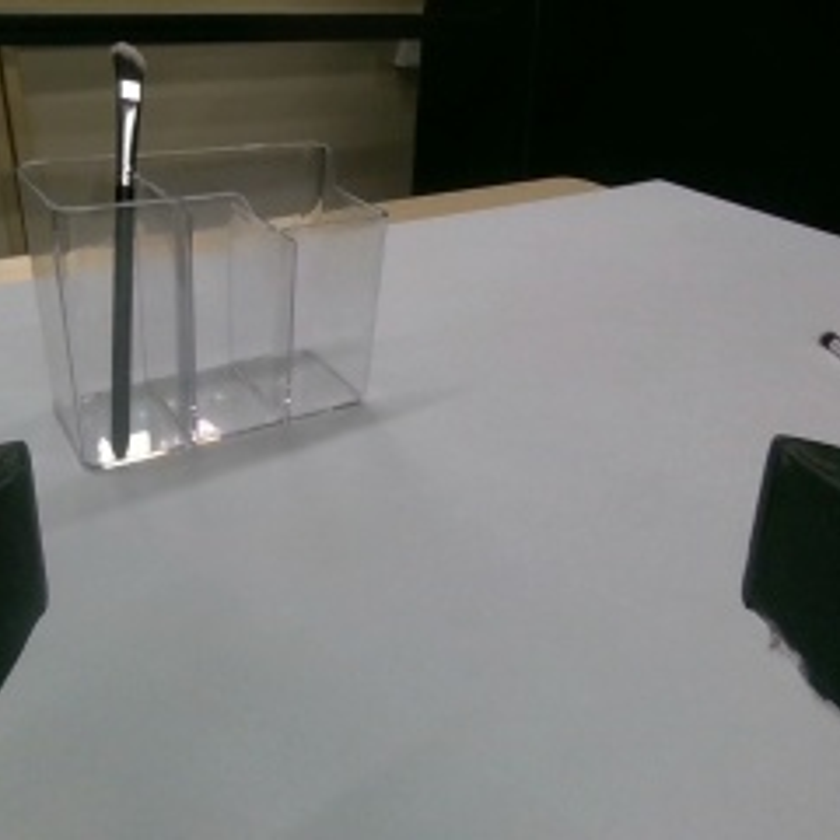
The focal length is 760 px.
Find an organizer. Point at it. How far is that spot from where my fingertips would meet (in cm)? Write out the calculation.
Where the fingertips would meet: at (384, 470), depth ~ 11.4 cm
Organizer: at (260, 243), depth ~ 27.2 cm
Ahead = object depth - fingertip depth = 27.2 - 11.4 = 15.8 cm
Right of the fingertips ~ -3.1 cm
Down from the fingertips ~ -7.1 cm
Straight-line distance = sqrt(ahead**2 + right**2 + down**2) = sqrt(15.8**2 + (-3.1)**2 + (-7.1)**2) = 17.6 cm
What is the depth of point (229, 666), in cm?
21.7
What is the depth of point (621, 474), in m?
0.31
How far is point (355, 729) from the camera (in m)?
0.20
